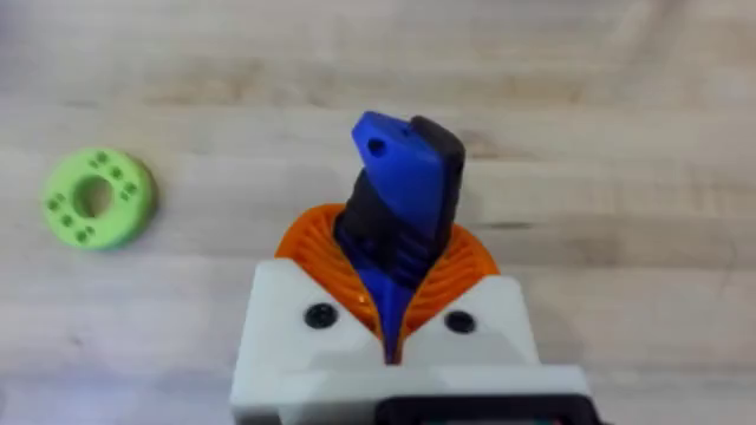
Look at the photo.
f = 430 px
Input: How much jaw opening does the lime-green disc require, in centimeters? Just the number.
Output: 9.5
